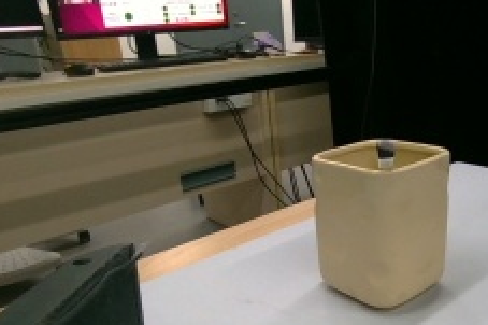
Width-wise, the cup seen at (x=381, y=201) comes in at 10 cm.
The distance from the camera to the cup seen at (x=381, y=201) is 31 cm.
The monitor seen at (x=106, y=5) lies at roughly 154 cm from the camera.
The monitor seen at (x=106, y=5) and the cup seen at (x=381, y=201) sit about 161 cm from each other.
